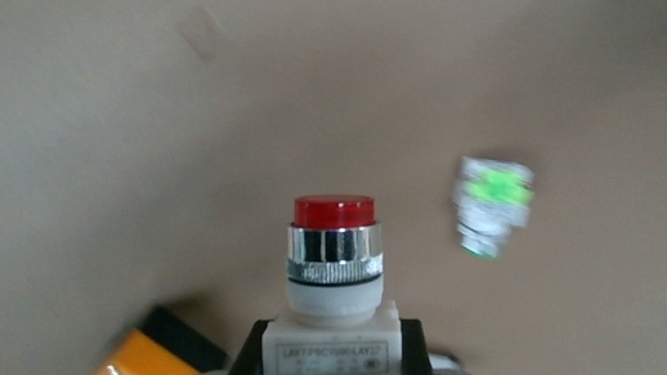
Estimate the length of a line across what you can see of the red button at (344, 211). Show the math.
True size ≈ 2.3 cm
Endpoints: (295, 211), (374, 211)
Size in pixels = 374 - 295 = 79 px
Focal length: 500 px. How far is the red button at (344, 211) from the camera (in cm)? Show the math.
Depth = focal length × true size / size in pixels = 500 × 2.3 / 79 = 14.6 cm
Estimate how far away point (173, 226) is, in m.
0.351
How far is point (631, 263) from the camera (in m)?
0.364
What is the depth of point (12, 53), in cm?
30.5
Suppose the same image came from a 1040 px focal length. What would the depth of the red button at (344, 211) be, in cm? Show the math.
Depth = focal length × true size / size in pixels = 1040 × 2.3 / 79 = 30.3 cm
